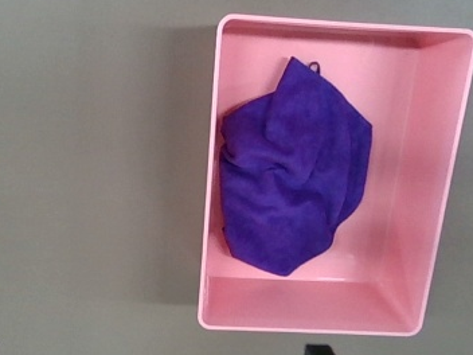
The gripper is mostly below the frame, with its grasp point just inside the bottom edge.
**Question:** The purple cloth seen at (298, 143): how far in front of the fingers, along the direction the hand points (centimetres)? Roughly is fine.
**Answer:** 42cm

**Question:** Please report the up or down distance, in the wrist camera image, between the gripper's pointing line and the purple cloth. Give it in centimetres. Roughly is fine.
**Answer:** 4cm up

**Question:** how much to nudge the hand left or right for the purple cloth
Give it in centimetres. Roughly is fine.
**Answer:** 14cm to the right

